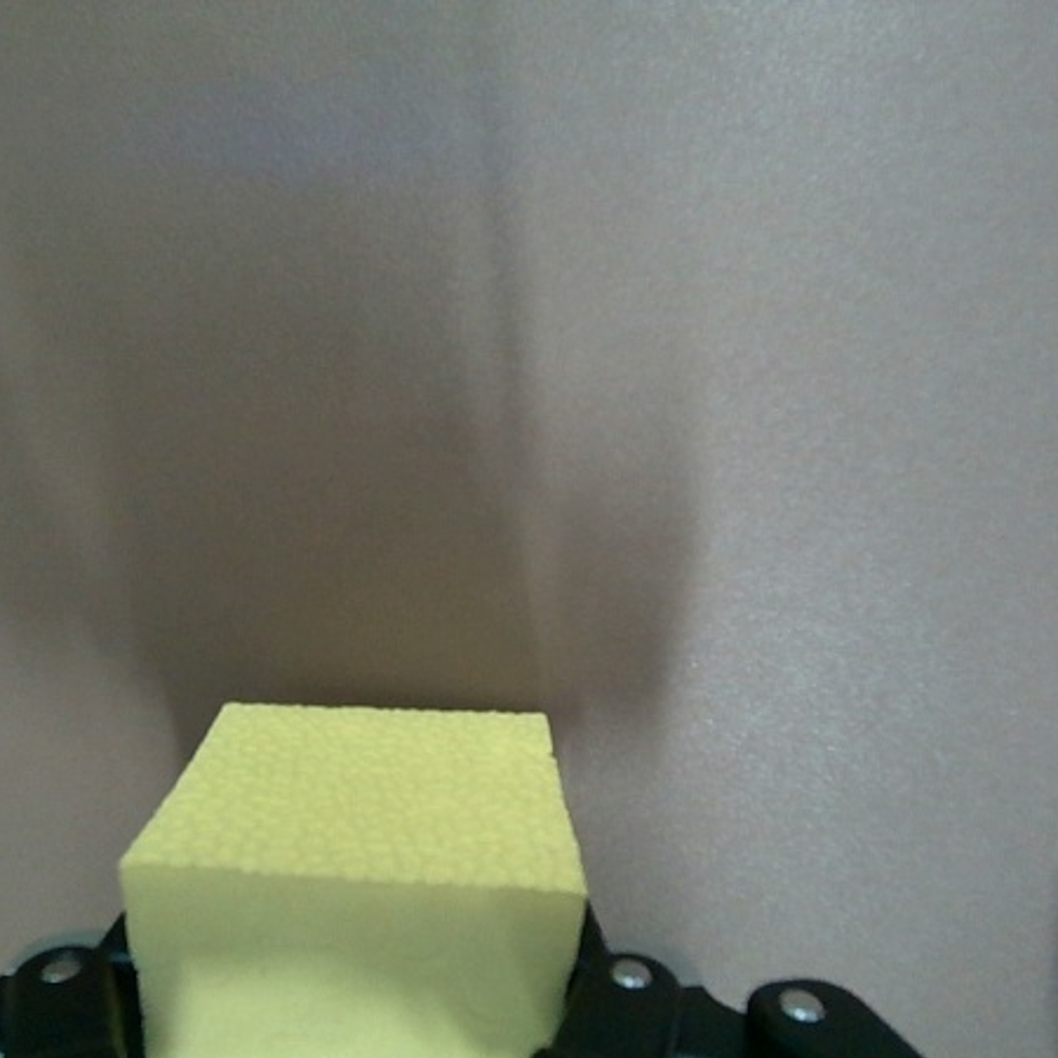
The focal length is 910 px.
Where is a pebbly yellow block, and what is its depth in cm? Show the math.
Position in the image: (356, 880)
Opposite edges: (128, 916), (581, 916)
Apparent span = 581 - 128 = 453 px
Physical span ~ 5.7 cm
Distance from the camera = focal length * physical span / apparent span = 910 * 5.7 / 453 = 11.5 cm
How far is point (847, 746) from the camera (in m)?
0.163
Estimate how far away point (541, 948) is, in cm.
11.3
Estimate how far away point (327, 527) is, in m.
0.168
